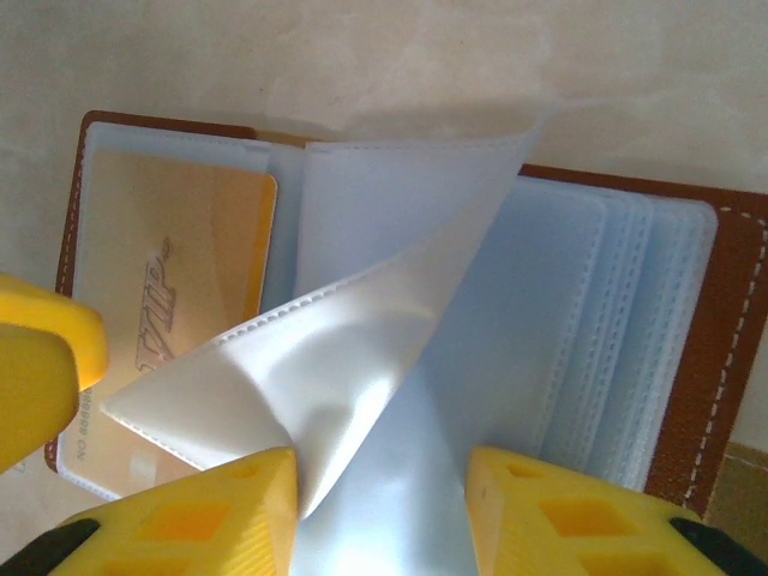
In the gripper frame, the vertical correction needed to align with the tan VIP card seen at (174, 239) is 36 millimeters up.
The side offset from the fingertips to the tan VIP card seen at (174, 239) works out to 49 millimeters left.
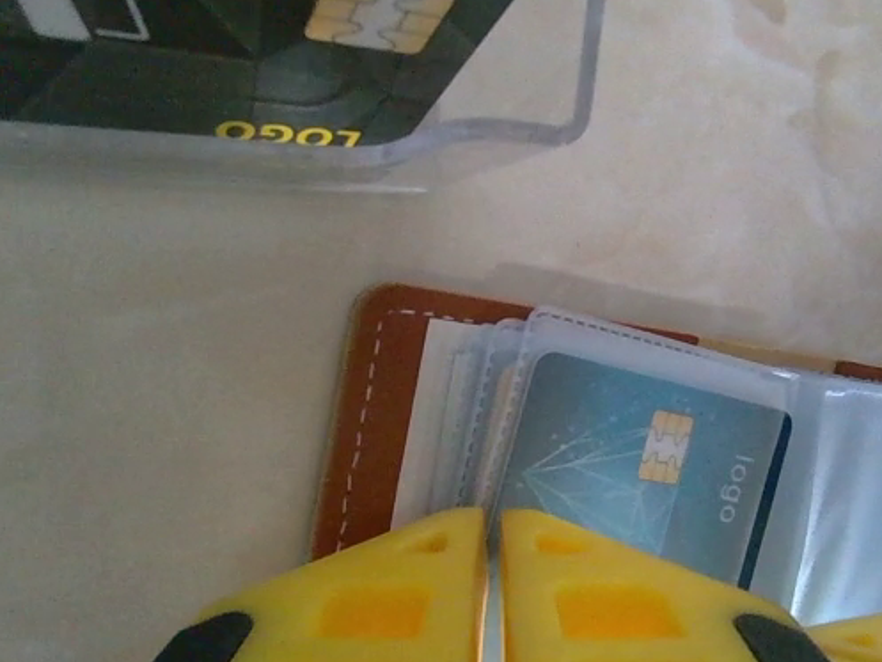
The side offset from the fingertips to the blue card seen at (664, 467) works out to 27 millimeters right.
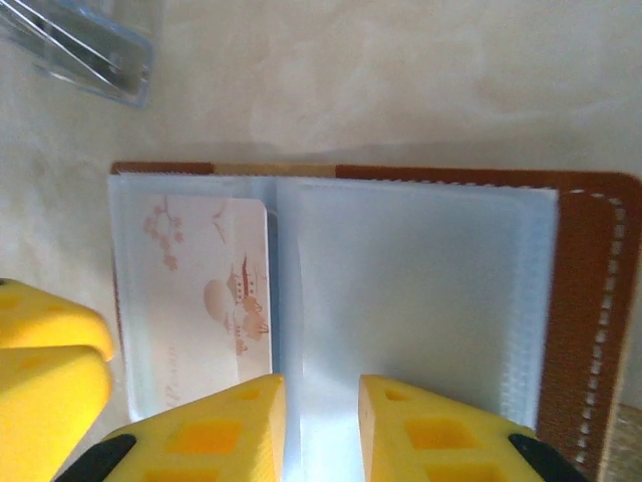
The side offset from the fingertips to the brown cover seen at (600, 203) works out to 49 millimeters right.
